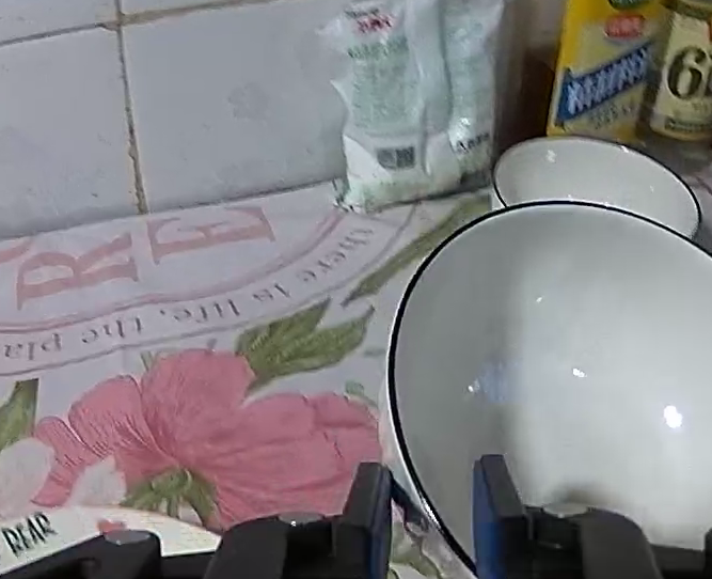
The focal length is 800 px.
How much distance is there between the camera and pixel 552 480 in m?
0.194

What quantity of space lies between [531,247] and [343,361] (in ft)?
0.722

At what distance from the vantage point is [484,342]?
0.190 m

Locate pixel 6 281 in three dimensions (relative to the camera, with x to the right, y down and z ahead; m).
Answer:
(-0.207, -0.005, 0.442)

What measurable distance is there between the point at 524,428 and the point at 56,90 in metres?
0.355

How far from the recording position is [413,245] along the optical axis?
0.472 meters

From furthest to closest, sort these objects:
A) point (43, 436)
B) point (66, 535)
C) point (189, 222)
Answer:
1. point (189, 222)
2. point (43, 436)
3. point (66, 535)

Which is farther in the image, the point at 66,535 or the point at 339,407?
the point at 339,407

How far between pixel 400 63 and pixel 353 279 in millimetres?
127

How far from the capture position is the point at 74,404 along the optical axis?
0.378m

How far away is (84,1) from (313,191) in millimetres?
193

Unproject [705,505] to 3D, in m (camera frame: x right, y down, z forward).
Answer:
(0.089, 0.056, 0.187)

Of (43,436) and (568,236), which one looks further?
(43,436)

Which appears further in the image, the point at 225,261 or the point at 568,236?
the point at 225,261

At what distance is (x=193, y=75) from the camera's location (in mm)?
456

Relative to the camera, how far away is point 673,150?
539 mm

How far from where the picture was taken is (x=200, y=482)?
34.7 cm

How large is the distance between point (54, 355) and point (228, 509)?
13.7 centimetres

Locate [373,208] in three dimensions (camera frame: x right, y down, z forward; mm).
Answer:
(10, -50, 499)

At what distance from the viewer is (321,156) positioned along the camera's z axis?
20.46 inches

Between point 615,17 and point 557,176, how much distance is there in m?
0.105

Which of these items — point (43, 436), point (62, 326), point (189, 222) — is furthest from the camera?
point (189, 222)

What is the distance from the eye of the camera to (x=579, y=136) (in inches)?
18.43
